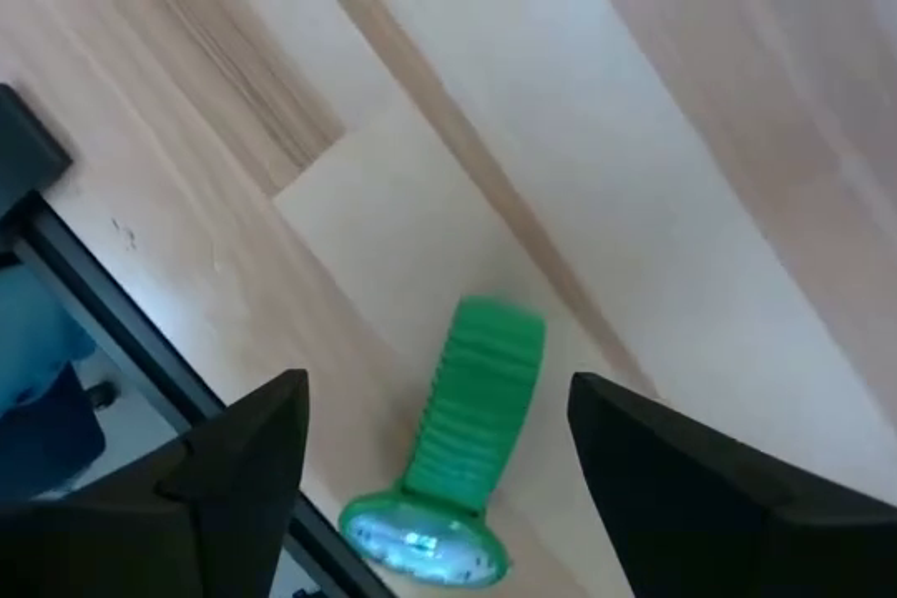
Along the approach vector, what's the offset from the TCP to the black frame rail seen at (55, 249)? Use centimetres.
5.5 centimetres more.

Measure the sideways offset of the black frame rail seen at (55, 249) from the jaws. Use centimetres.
10.7 centimetres left.

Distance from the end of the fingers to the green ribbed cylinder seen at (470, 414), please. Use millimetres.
I'd put it at 10 millimetres.

